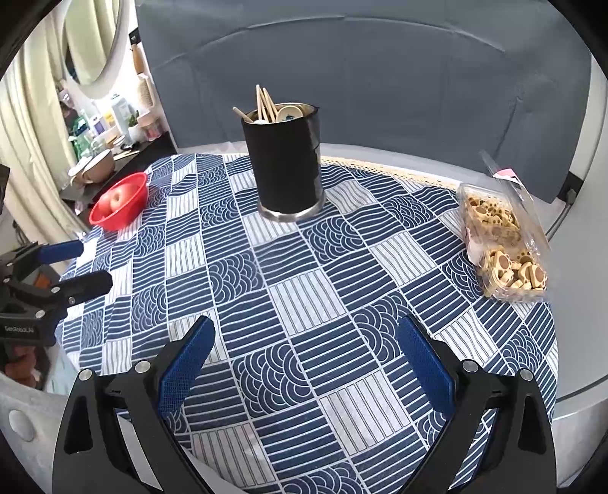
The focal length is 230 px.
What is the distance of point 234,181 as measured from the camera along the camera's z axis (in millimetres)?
455

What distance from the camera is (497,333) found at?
0.688 ft

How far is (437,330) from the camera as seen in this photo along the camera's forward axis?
0.231 m

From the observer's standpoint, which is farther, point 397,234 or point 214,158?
point 214,158

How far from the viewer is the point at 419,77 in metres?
0.310

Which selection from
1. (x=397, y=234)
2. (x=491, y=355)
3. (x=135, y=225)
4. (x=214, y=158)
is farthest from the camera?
(x=214, y=158)

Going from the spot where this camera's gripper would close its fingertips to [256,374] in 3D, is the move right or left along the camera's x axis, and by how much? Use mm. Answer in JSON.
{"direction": "left", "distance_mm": 51}

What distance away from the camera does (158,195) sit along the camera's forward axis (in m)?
0.459

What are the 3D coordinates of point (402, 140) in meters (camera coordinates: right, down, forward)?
(0.216, -0.245, 0.436)

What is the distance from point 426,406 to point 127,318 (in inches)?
16.11

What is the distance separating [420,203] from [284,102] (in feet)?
1.193

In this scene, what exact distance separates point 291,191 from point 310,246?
0.083m

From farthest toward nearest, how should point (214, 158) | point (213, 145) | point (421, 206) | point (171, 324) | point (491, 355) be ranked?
point (213, 145) → point (214, 158) → point (421, 206) → point (171, 324) → point (491, 355)

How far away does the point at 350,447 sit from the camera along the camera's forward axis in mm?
166

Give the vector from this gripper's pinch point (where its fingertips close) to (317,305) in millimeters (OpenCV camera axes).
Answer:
(16, 25, 140)

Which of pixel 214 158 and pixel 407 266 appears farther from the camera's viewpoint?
pixel 214 158

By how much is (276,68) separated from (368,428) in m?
0.616

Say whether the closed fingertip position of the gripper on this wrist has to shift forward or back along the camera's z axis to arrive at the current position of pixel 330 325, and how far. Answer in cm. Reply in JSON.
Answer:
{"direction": "forward", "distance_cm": 12.4}

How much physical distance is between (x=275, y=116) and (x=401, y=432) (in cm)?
43.5

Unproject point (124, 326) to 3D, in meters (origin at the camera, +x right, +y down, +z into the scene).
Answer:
(-0.268, 0.111, 0.263)

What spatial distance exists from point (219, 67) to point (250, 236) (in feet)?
1.436

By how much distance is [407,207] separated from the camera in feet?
1.184

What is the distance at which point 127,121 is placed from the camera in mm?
539

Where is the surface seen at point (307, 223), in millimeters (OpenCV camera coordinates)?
(8, -44, 355)

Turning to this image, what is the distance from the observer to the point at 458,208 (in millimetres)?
343

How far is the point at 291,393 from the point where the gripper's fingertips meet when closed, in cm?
13.4

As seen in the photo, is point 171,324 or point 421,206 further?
point 421,206
